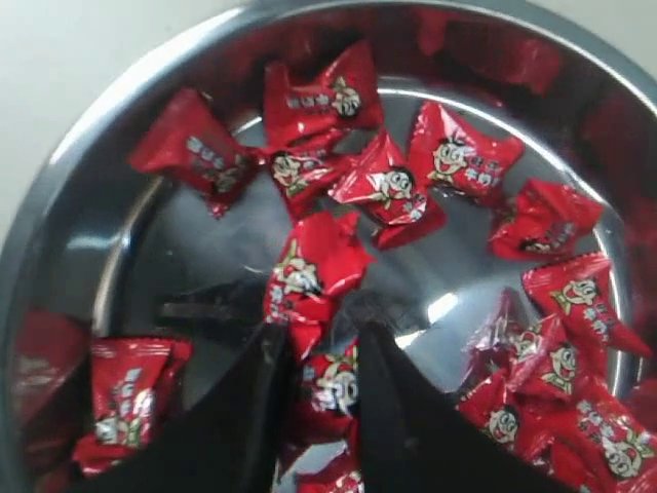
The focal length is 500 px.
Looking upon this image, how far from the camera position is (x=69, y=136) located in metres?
0.140

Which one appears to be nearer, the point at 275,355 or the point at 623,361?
the point at 275,355

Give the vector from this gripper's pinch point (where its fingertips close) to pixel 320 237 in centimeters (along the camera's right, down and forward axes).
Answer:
(-0.1, -2.9, -0.3)

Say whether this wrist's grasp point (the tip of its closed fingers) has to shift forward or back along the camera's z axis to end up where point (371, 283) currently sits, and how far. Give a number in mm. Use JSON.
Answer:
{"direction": "forward", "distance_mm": 64}

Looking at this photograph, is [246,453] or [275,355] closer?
[246,453]

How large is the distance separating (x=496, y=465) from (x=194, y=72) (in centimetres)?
12.7

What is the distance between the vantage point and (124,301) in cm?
17.2

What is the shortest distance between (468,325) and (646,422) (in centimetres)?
6.3

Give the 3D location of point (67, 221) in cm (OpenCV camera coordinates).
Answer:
(-7.4, -0.1, 14.6)

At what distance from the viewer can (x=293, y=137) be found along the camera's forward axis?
17.0 cm

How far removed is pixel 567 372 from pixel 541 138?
0.079 meters

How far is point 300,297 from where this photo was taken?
4.46 inches

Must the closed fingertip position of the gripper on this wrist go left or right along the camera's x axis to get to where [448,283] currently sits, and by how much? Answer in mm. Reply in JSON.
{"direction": "right", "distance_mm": 45}

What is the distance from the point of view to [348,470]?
0.171 meters

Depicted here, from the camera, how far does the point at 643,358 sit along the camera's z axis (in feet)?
0.580

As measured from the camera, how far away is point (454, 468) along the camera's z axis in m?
0.064

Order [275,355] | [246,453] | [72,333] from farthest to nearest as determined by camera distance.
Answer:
1. [72,333]
2. [275,355]
3. [246,453]

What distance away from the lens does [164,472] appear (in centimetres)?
6.1

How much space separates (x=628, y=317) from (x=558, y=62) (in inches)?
3.70

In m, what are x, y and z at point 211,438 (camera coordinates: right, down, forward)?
(-0.016, 0.029, 0.071)

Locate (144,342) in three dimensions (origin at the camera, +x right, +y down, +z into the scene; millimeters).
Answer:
(-60, 38, 167)

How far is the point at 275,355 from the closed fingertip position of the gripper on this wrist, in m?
0.026

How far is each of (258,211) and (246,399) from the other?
10.3 centimetres

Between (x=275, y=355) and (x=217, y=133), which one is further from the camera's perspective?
(x=217, y=133)

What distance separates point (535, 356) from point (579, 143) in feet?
0.244

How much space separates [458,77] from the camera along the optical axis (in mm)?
176

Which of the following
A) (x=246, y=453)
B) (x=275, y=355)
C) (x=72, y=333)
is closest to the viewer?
(x=246, y=453)
